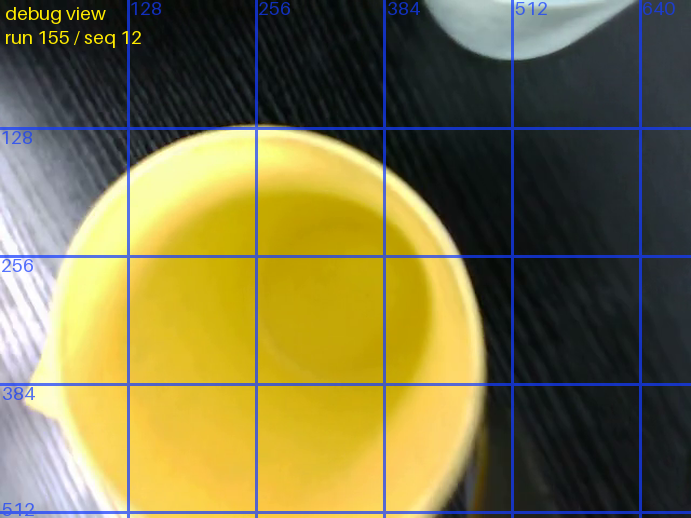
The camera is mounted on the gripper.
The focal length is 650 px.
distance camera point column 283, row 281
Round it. 21 cm
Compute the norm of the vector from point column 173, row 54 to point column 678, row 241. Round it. 16 cm
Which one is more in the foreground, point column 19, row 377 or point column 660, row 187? point column 660, row 187
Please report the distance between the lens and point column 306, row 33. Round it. 20 cm
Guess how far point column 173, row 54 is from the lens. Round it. 21 cm
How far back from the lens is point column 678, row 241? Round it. 19 cm
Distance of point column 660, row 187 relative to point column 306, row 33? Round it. 11 cm
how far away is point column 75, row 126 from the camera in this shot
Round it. 22 cm
